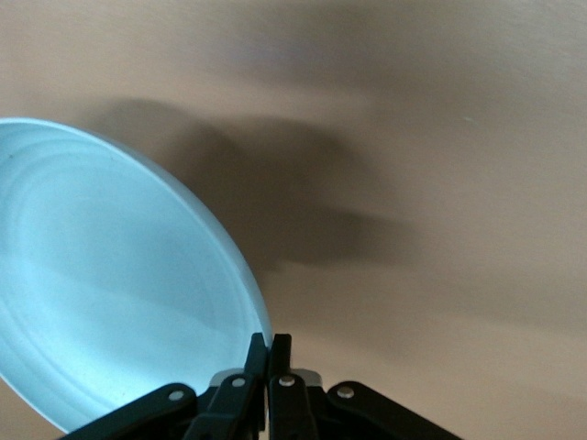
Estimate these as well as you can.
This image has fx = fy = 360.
### Locate a blue plate with one point. Not visible? Then just say "n/a".
(109, 274)

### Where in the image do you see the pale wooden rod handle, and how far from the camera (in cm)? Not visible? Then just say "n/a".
n/a

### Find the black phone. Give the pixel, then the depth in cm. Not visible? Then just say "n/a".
n/a

